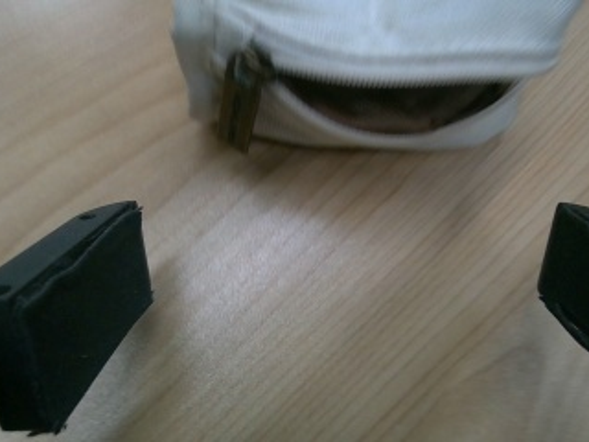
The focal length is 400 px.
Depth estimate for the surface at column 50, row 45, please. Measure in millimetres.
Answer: 134
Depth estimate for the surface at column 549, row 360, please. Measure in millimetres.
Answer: 99
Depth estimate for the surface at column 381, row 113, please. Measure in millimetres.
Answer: 107
